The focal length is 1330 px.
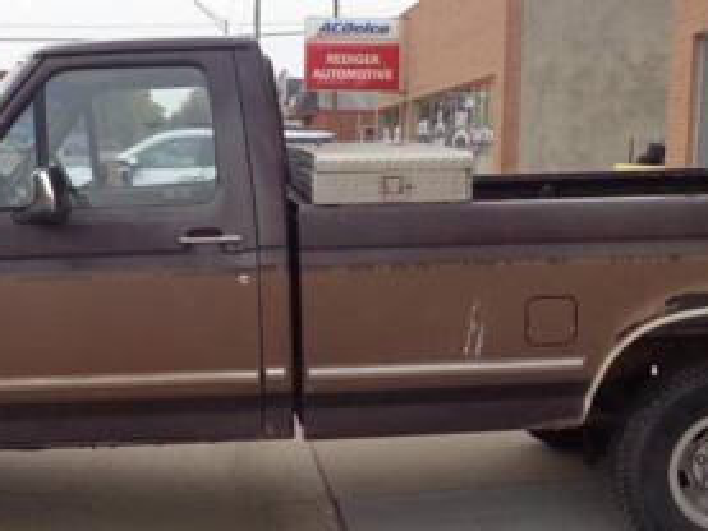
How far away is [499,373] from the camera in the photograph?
491 centimetres

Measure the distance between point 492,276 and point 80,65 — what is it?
66.9 inches

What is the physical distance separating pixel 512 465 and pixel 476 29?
18.9 m

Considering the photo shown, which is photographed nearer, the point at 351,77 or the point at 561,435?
the point at 561,435

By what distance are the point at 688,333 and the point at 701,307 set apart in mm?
152

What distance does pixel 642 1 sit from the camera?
22.9 meters

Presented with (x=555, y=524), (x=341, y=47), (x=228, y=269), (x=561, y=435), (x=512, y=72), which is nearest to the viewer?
(x=228, y=269)

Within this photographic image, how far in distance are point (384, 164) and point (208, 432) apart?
1185mm

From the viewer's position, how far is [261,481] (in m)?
6.29

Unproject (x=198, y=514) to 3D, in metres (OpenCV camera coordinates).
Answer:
(-0.68, 1.09, 5.76)

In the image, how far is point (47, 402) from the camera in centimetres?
476

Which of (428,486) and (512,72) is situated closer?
(428,486)

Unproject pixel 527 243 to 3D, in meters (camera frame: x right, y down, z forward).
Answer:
(0.62, -0.08, 4.82)

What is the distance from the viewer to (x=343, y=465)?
6531mm

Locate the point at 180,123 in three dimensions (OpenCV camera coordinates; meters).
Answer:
(-0.65, -0.53, 4.91)

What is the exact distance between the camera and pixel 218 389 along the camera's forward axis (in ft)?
15.8

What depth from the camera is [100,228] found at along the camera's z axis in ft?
15.4

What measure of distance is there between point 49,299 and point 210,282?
58cm

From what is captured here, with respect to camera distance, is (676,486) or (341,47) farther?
(341,47)

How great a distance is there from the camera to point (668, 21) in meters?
22.9

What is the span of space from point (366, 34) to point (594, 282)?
96.0ft

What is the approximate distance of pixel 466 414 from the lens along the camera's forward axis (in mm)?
4998

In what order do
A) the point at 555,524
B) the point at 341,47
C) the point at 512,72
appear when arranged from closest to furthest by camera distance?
the point at 555,524 → the point at 512,72 → the point at 341,47
